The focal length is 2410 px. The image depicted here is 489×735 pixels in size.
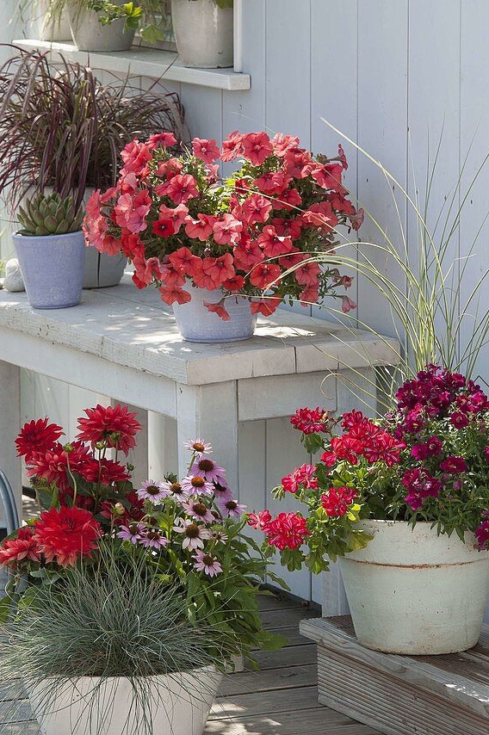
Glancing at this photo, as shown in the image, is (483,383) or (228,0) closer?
(483,383)

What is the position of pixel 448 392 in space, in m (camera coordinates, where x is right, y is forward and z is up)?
(0.39, 4.64, -0.05)

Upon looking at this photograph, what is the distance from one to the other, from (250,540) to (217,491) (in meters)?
0.15

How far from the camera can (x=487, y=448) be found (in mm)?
4471

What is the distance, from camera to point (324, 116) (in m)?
5.80

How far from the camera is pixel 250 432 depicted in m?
6.41

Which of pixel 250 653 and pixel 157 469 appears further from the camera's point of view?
pixel 157 469

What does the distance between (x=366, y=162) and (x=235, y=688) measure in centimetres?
125

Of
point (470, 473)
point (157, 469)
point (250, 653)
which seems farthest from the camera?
point (157, 469)

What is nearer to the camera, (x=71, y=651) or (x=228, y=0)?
(x=71, y=651)

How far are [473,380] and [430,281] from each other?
345 mm

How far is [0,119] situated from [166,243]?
1169 millimetres

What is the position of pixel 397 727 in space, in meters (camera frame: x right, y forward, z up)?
(0.30, 4.73, -0.70)

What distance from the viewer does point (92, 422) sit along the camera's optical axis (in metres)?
5.06

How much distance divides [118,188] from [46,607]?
3.16 ft

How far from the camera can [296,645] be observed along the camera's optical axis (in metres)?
5.73

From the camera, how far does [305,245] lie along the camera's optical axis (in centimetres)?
520

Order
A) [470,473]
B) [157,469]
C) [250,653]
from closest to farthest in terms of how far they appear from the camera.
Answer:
1. [470,473]
2. [250,653]
3. [157,469]

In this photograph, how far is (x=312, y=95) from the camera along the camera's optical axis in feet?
19.2

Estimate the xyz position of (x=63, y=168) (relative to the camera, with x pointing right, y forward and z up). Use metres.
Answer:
(-0.46, 6.13, 0.51)

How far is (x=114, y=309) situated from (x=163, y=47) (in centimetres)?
145

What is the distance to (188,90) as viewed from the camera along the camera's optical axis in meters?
6.64

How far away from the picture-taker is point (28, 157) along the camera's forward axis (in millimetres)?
6151
